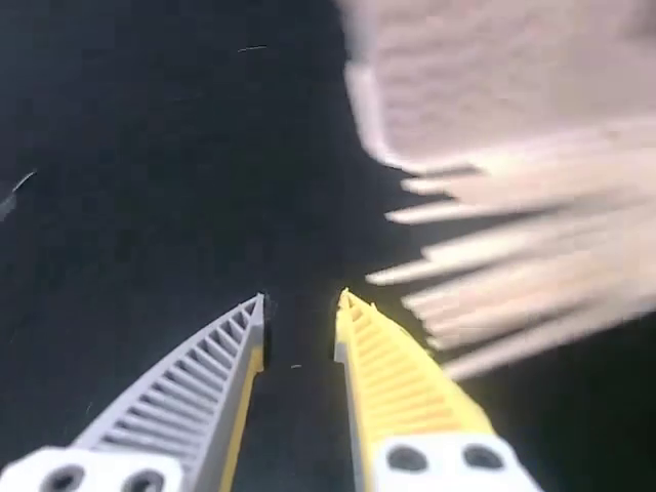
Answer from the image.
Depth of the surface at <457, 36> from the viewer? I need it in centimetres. about 26.4 cm
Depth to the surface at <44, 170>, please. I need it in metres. about 0.276 m
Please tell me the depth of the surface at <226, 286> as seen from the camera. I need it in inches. about 9.2 in
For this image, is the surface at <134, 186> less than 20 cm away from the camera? no
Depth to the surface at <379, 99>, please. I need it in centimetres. about 25.7 cm
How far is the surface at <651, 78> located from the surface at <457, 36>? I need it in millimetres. about 101 mm
